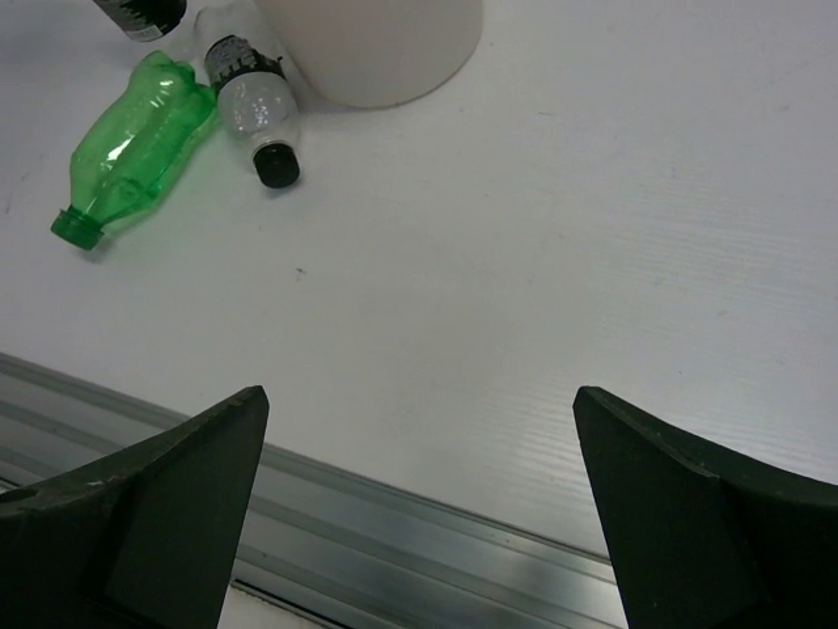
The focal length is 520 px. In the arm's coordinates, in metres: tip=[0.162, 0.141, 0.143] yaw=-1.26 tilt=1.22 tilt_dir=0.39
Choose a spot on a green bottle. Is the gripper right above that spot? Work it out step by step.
Green bottle: at (128, 160)
Spot straight below the gripper: (481, 456)
Offset right in the image ≈ -0.244 m
Offset up in the image ≈ 0.217 m
Image right, in the arm's axes = (cos(yaw), sin(yaw)) = (cos(-1.26), sin(-1.26)) = (0.306, -0.952)
Image up, in the arm's axes = (-sin(yaw), cos(yaw)) = (0.952, 0.306)
Move = offset right × image right + offset up × image up = -0.244 × (0.306, -0.952) + 0.217 × (0.952, 0.306) = (0.132, 0.299) m
Goal = tip + move = (0.162, 0.141) + (0.132, 0.299) = (0.294, 0.440) m
Distance to move = √(0.132² + 0.299²) = 0.327 m
Lined up (within 0.02 m)? 0.327 ≥ 0.02, so no
